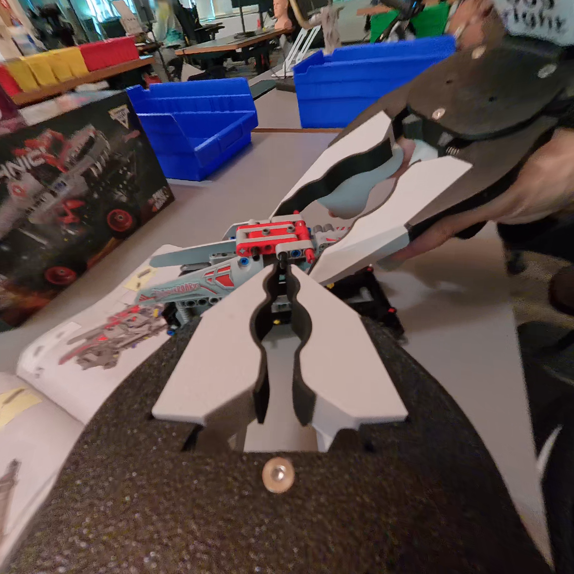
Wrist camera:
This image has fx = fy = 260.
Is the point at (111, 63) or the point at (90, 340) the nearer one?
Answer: point at (90, 340)
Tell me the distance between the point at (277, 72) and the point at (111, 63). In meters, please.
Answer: 1.265
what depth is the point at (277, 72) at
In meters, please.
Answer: 1.064
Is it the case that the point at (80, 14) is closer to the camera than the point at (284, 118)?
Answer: nope
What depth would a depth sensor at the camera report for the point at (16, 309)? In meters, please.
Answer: 0.256
